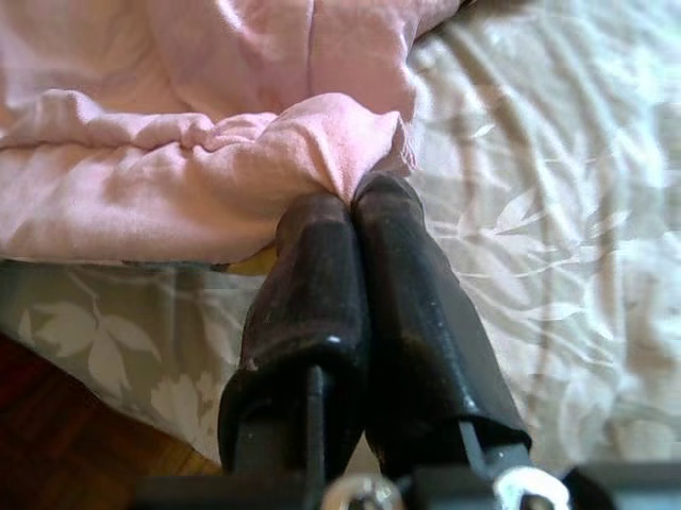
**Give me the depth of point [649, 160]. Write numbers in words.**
Twenty-eight centimetres.

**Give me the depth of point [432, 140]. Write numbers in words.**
Twenty-eight centimetres.

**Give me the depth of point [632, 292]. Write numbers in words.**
Twenty-three centimetres.

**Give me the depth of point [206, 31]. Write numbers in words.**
Eighteen centimetres.

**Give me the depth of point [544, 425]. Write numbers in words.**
Twenty centimetres.

